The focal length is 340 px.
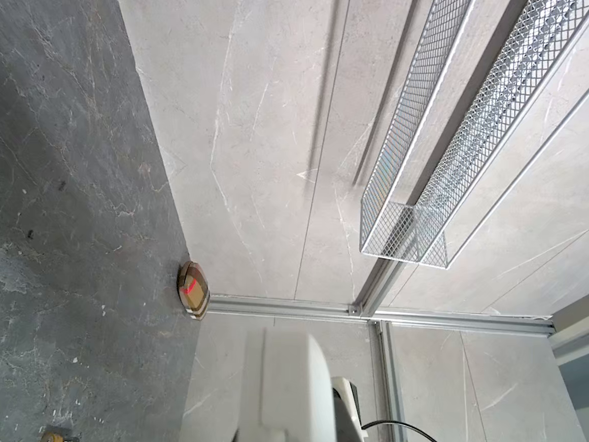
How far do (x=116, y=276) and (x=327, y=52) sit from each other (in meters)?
0.327

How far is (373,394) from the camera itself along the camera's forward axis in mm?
813

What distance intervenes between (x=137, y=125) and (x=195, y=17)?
4.89 inches

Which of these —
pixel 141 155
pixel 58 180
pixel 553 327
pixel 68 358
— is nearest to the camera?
pixel 58 180

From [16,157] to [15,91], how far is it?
37 mm

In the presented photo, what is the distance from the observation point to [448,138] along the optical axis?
47.8 centimetres

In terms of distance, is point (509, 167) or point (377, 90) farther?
point (509, 167)

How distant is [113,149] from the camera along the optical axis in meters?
0.336

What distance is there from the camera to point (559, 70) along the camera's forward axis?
0.400 m

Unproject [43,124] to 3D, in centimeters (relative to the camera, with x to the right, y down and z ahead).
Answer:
(-17.2, -6.2, 23.6)

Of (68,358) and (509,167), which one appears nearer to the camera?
(68,358)

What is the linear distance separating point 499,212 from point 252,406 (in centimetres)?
64.1

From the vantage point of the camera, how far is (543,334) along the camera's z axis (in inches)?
36.72

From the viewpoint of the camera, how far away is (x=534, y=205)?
57.2cm

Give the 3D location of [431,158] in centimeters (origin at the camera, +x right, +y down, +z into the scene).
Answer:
(20.3, -8.6, 50.7)

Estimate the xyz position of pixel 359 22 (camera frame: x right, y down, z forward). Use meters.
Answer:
(0.069, -0.197, 0.368)

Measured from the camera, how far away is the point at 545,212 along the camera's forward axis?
586mm

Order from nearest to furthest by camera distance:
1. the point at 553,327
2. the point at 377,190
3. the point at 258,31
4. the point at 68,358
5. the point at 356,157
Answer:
the point at 68,358 → the point at 258,31 → the point at 377,190 → the point at 356,157 → the point at 553,327

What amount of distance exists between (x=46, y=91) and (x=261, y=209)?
1.292 feet

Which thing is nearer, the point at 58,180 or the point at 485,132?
the point at 58,180

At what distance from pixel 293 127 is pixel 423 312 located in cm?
67.0

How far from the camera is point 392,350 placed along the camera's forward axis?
0.861m

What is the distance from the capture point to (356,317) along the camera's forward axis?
35.06 inches
